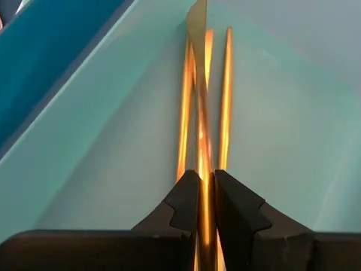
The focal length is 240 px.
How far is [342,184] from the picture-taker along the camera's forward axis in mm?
191

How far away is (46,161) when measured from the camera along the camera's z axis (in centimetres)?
16.5

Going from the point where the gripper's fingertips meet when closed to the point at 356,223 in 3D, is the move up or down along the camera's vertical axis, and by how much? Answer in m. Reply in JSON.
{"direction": "down", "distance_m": 0.048}

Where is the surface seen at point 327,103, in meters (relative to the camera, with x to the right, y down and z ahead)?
(0.126, -0.027, 0.207)

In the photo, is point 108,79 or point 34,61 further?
point 108,79

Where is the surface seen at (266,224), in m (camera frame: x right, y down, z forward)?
(0.022, 0.022, 0.061)

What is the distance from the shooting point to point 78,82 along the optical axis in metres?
0.181

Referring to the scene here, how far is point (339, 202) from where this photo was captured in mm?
186

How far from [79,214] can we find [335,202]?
188mm

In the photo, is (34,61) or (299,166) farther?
(299,166)

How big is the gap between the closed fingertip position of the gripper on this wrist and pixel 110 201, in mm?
83

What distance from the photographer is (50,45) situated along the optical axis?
0.494ft

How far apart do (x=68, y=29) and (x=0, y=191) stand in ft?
0.372

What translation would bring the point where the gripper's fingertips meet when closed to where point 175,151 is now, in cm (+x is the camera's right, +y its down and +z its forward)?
(-1.4, -0.8, 6.8)

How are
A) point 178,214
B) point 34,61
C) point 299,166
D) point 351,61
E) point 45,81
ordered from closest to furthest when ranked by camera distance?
point 178,214, point 34,61, point 45,81, point 299,166, point 351,61

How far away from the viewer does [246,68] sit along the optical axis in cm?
20.2

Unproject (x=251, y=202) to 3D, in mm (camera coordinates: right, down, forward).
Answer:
(22, 20, 74)

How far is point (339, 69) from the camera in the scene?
0.218 m

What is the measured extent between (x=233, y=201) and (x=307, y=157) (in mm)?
146

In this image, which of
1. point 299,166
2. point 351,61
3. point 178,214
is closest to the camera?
point 178,214

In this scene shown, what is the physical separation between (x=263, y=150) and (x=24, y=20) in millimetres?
172

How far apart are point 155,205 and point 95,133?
66 millimetres

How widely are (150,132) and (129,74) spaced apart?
0.048 m

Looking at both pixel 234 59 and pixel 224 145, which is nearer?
pixel 224 145

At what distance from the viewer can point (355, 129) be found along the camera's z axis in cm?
20.5

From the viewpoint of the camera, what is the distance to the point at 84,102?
178mm

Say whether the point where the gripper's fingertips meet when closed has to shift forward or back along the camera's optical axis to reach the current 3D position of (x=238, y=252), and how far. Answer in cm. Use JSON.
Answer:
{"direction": "back", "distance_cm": 4.0}
